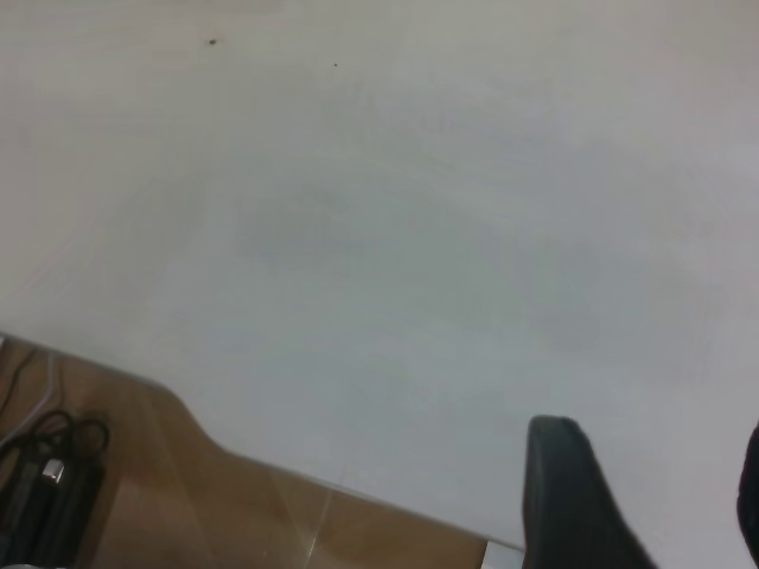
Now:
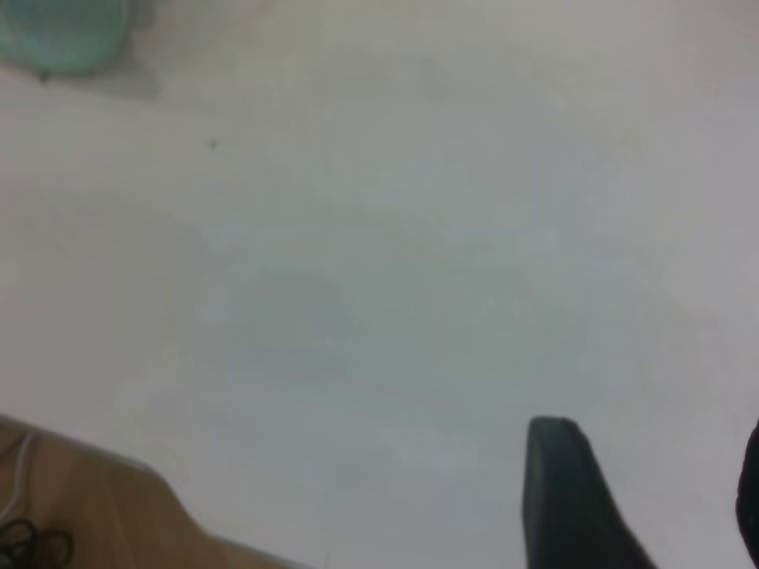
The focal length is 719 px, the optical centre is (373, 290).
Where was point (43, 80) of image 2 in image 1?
out of view
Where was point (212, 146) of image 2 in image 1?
[213, 43]
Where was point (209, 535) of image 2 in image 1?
[226, 451]
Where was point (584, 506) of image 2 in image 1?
on the gripper
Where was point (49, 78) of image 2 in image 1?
out of view
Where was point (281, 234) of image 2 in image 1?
[289, 141]
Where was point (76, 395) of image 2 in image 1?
[87, 314]
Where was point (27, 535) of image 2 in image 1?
[64, 424]
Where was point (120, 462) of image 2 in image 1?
[135, 381]
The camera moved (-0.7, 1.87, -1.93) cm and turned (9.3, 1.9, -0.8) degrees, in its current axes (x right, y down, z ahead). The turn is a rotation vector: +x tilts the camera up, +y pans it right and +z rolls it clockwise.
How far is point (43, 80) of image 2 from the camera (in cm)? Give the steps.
Same point in image 1: out of view, so can't triangulate
Depth ≈ 58.3 cm
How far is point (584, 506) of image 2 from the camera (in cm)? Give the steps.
Same point in image 1: it moves with the camera, so can't triangulate
Depth ≈ 9.5 cm
